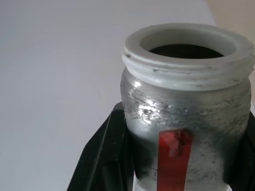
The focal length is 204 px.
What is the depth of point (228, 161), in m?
0.07
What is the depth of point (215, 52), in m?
0.07
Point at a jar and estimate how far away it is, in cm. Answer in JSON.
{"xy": [184, 112], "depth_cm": 5.7}
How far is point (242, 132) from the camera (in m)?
0.07
